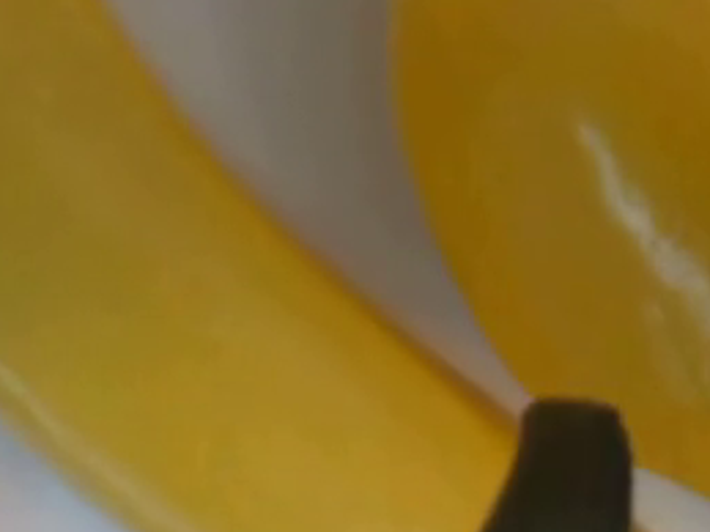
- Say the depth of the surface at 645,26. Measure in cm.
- 14.4 cm
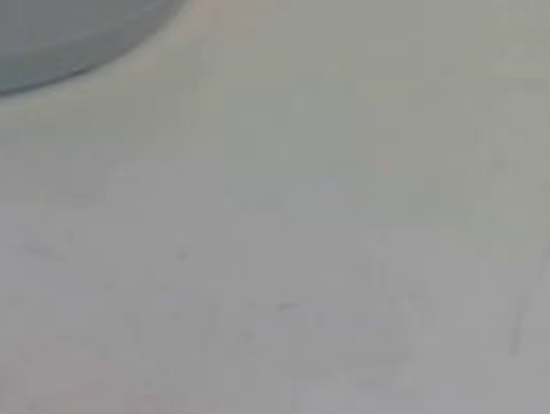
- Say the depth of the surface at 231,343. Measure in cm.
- 31.2 cm
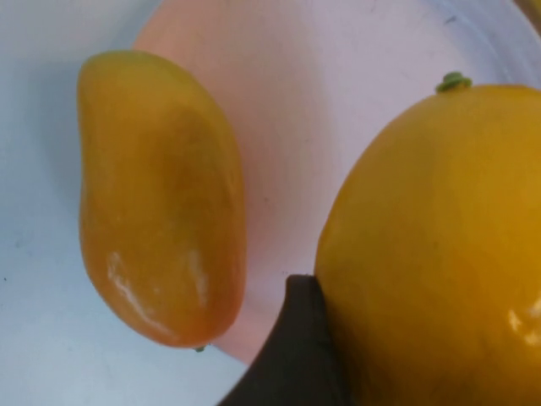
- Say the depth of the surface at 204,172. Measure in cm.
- 19.1 cm
